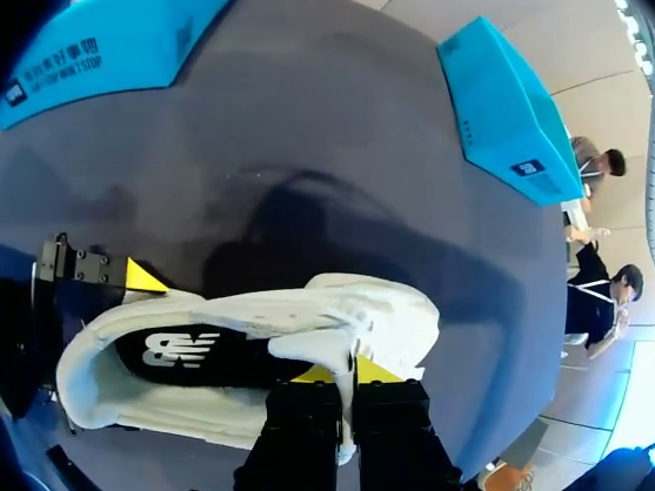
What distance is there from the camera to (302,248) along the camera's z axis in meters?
0.219

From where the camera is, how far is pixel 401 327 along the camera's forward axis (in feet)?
0.533

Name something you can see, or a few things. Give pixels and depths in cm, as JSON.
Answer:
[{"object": "dark insole", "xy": [211, 355], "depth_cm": 14.3}, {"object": "white tongue", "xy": [332, 350], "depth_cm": 10.8}]

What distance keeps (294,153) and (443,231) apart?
203 millimetres

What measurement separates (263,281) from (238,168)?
0.336 feet

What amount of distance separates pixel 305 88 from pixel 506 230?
0.395 metres

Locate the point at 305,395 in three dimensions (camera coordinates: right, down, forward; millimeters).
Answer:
(-10, 57, 82)

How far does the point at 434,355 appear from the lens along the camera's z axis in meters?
0.265

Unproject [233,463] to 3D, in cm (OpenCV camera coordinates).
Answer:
(-10.2, 21.2, 16.1)

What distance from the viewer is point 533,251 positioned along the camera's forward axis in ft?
1.346

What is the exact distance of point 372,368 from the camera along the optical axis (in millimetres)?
100

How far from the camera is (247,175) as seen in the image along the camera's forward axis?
0.680 feet

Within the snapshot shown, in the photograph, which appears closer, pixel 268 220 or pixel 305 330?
pixel 305 330

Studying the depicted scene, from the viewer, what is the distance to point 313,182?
230mm

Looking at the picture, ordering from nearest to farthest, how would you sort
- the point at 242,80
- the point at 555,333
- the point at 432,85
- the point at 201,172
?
the point at 201,172 → the point at 242,80 → the point at 432,85 → the point at 555,333

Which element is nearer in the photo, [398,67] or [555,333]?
[398,67]

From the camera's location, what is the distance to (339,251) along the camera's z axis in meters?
0.232

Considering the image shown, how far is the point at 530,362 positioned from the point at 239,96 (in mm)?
728
